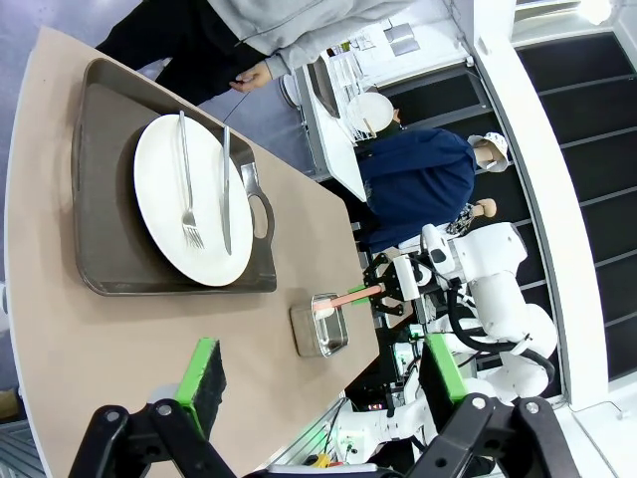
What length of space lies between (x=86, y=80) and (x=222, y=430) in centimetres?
47.1

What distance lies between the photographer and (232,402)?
18.47 inches

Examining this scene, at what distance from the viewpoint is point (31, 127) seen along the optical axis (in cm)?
26.9

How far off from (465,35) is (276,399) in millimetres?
4503

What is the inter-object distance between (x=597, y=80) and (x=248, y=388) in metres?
4.875

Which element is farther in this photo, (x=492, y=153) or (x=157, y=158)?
(x=492, y=153)

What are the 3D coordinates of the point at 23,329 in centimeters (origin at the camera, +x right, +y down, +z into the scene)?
(-25.3, 7.2, 23.0)

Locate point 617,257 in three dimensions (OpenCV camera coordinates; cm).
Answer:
(339.8, 14.5, 309.5)

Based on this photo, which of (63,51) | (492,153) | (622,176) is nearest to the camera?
(63,51)

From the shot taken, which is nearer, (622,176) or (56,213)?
(56,213)

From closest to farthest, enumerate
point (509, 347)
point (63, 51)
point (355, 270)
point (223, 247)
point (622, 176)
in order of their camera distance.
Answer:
point (63, 51) → point (223, 247) → point (509, 347) → point (355, 270) → point (622, 176)

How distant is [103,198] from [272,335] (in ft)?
1.241

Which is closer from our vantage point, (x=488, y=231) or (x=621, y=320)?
(x=488, y=231)

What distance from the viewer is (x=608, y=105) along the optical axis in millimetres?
3065

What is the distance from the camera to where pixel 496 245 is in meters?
0.611

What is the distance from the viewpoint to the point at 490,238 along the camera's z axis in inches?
24.22

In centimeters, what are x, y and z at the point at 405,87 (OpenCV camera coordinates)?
(109.4, -196.3, 414.0)

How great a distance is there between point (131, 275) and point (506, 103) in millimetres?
4345

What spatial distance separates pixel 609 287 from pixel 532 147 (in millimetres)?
1843

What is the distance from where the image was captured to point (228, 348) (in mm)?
500

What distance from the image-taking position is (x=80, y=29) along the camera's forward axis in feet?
3.704

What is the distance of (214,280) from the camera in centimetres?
47.6

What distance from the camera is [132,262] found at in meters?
0.372
